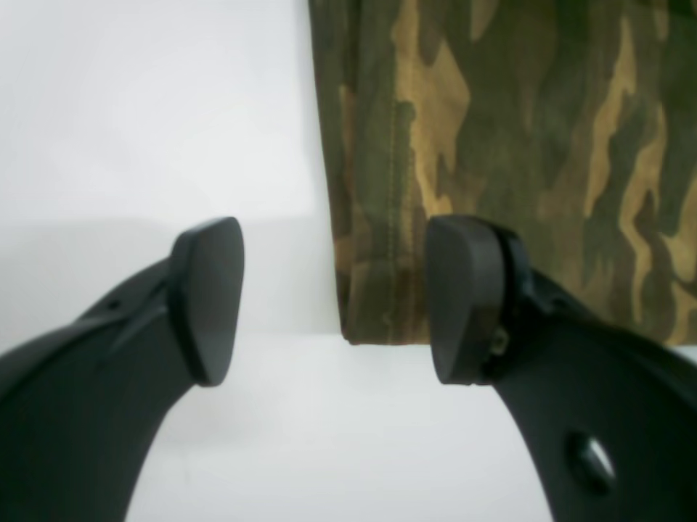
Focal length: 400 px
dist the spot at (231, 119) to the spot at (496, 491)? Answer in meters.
0.168 m
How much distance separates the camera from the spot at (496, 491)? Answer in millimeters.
142 mm
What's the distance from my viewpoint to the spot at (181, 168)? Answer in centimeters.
15.1 cm
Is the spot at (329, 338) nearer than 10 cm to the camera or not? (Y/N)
N
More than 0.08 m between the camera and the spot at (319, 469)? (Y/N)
Y
